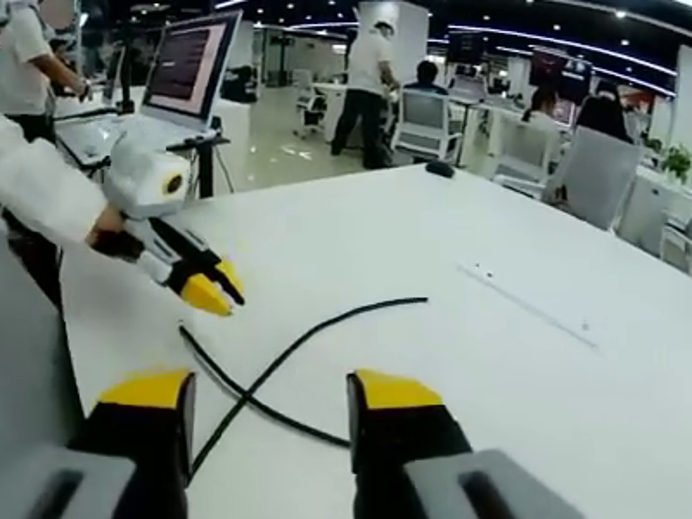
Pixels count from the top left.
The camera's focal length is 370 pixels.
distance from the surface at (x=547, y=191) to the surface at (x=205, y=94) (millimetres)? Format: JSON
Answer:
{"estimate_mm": 1390}
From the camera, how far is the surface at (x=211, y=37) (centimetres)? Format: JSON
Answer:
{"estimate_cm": 57.7}
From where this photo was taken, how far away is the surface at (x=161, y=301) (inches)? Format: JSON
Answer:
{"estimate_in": 16.5}
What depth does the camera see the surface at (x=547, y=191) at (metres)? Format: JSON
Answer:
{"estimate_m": 1.389}
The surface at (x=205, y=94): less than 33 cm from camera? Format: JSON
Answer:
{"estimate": false}
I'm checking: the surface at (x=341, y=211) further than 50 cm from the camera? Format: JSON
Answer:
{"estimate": true}
